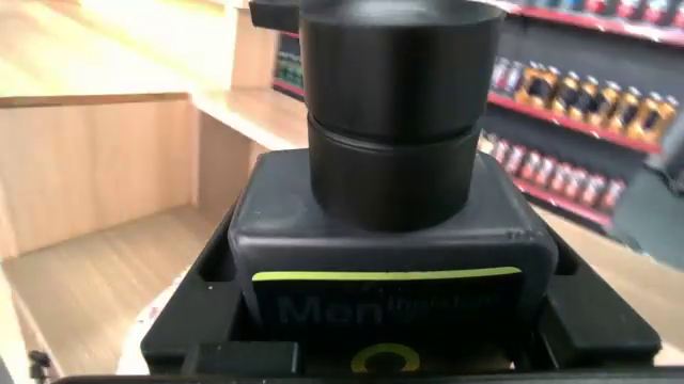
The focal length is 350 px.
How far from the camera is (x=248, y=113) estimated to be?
25.61 inches

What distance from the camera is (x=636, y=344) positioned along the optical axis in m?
0.07

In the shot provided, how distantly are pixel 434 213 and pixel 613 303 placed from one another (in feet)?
0.15

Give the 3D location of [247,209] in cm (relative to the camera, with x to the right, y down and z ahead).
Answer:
(-2.0, 0.4, 7.5)

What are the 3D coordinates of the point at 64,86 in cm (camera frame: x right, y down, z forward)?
(-46.0, -17.1, 57.4)

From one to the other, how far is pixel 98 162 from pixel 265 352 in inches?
27.47

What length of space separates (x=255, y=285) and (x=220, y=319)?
0.035 ft

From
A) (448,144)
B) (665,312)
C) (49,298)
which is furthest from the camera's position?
(49,298)

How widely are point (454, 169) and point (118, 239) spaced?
2.477 ft

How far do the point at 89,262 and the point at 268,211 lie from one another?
682mm

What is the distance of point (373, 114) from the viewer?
58 millimetres

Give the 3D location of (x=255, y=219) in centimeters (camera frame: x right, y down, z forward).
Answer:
(-1.8, 0.6, 7.3)

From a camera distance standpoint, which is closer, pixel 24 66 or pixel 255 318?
pixel 255 318

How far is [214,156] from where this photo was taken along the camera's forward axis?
30.95 inches

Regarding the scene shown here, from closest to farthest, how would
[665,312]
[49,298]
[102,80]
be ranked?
[665,312] → [49,298] → [102,80]

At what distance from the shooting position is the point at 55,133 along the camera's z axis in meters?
0.55

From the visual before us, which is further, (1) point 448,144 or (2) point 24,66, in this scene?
(2) point 24,66

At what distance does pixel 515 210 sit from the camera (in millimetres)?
74

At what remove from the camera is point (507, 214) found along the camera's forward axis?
0.07m

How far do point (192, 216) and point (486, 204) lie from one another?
31.48 inches

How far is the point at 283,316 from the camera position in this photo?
0.246 feet

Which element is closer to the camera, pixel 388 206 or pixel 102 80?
pixel 388 206

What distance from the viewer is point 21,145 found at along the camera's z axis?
20.52 inches
